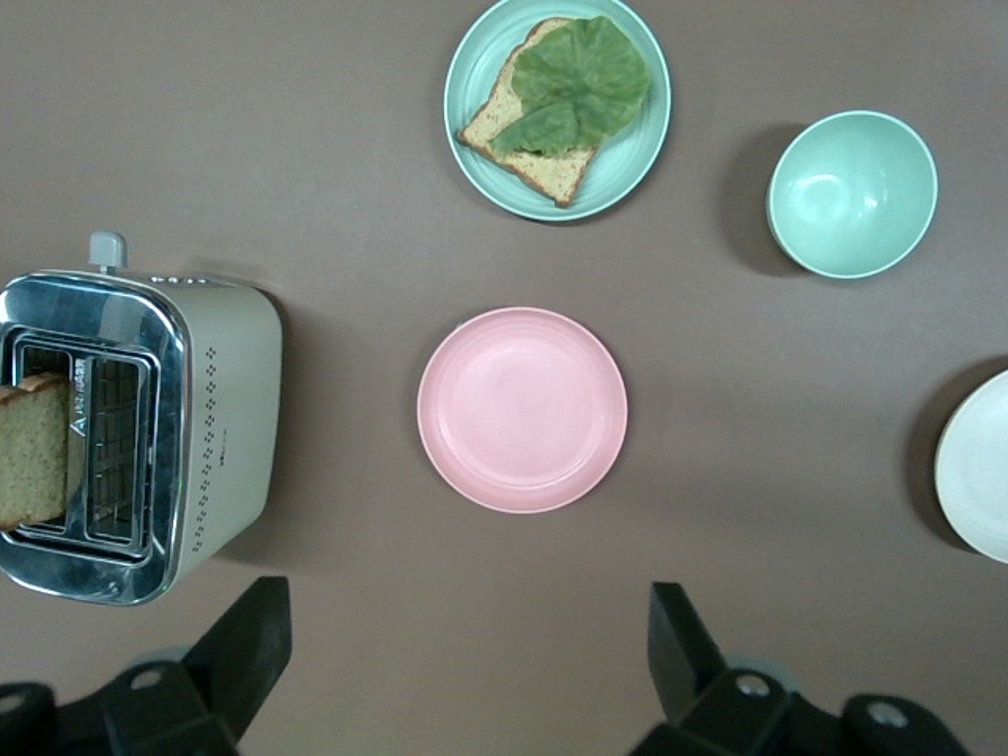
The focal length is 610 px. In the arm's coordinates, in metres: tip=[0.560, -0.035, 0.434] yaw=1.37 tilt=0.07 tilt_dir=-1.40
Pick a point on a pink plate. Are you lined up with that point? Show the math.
Pink plate: at (522, 410)
Going straight down, the gripper lands at: (526, 398)
Error right in the image ≈ -0.005 m
Error up in the image ≈ -0.012 m
Image right, in the arm's axes = (cos(yaw), sin(yaw)) = (cos(1.37), sin(1.37)) = (0.199, 0.980)
Image up, in the arm's axes = (-sin(yaw), cos(yaw)) = (-0.980, 0.199)
Move = error right × image right + error up × image up = -0.005 × (0.199, 0.980) + (-0.012) × (-0.980, 0.199) = (0.011, -0.007) m
New position = tip + move = (0.560, -0.035) + (0.011, -0.007) = (0.571, -0.042) m
Distance to move = √(0.011² + (-0.007)²) = 0.013 m
Lined up (within 0.02 m)? 0.013 < 0.02, so yes
